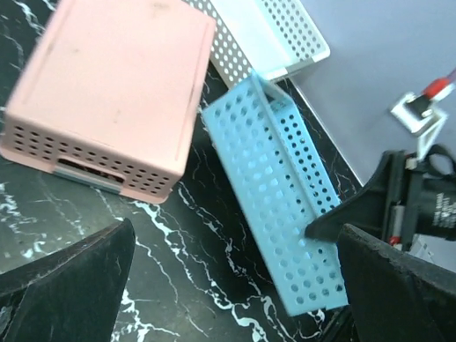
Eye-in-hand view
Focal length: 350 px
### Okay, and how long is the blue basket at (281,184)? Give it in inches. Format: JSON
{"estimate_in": 10.3}

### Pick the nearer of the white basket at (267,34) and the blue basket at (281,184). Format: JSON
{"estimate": "blue basket"}

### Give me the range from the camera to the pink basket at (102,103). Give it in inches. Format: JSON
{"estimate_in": 15.0}

